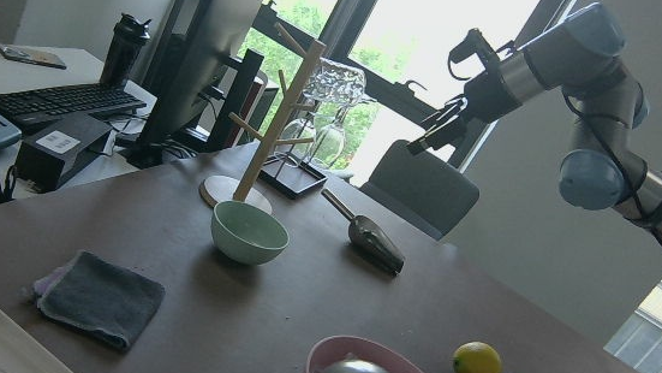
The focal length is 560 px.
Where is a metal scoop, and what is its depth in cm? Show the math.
Location: (367, 234)
Edges: (322, 191), (400, 269)
Apparent span = √((400 − 322)² + (269 − 191)²) = 110 px
True span ≈ 23.4 cm
Depth = focal length × true span / apparent span = 560 × 23.4 / 110 = 119.1 cm
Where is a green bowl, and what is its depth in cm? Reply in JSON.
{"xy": [249, 246], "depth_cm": 84.0}
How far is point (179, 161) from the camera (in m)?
1.106
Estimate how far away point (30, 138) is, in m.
0.984
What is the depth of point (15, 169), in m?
0.844
